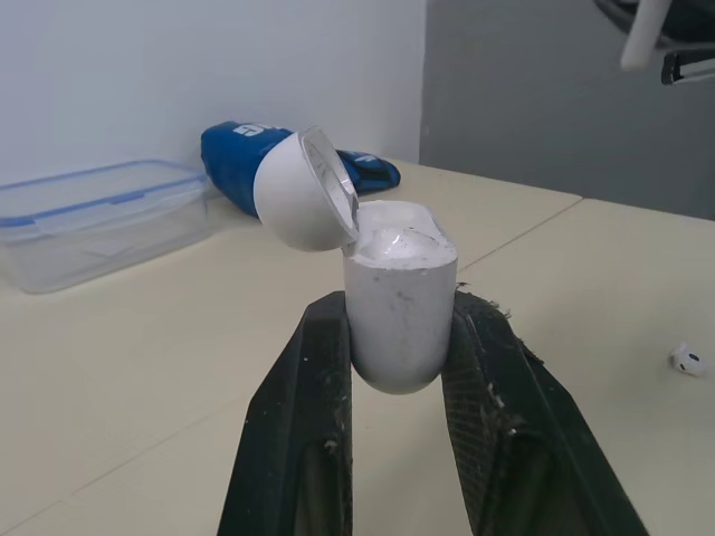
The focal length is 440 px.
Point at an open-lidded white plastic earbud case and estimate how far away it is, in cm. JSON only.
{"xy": [398, 256], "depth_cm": 7.4}
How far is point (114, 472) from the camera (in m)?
0.23
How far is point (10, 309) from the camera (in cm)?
38.5
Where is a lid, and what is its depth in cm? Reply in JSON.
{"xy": [304, 190], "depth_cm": 7.2}
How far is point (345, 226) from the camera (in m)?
0.08
